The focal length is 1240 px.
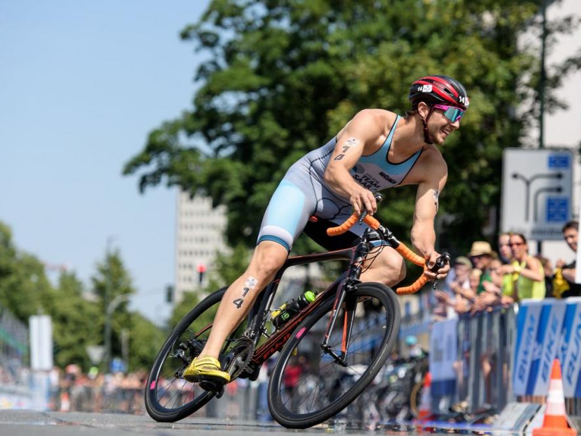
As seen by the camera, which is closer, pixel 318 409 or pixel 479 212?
pixel 318 409

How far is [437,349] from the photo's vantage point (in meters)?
16.1

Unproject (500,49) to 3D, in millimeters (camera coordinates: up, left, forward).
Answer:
(4360, -5416, 32078)

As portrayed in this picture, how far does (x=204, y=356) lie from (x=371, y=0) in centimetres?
2982

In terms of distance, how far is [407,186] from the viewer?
102 ft

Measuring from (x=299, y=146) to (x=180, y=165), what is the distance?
13.2ft

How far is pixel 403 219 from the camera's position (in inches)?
1288

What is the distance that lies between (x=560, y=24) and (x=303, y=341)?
2550 cm

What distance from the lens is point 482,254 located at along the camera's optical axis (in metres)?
14.8

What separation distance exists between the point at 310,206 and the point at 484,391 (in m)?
6.32

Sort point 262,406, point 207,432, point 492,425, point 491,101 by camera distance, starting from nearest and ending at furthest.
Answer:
point 207,432, point 492,425, point 262,406, point 491,101

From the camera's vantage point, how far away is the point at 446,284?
18.1m

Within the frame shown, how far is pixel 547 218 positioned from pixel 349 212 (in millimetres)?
10258

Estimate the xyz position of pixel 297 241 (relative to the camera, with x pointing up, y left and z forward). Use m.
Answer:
(-0.63, -0.19, 33.16)

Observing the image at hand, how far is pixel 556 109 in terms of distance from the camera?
32.2 m

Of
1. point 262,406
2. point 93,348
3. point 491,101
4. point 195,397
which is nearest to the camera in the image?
point 195,397

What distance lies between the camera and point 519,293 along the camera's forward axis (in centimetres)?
1295

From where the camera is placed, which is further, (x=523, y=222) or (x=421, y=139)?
(x=523, y=222)

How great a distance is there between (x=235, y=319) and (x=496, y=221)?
1188 inches

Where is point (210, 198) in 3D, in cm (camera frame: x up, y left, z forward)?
(58, 234, 3648)

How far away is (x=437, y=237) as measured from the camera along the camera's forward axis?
35363 mm

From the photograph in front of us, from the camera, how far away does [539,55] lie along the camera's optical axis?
33293mm

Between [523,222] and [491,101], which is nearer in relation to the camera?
[523,222]
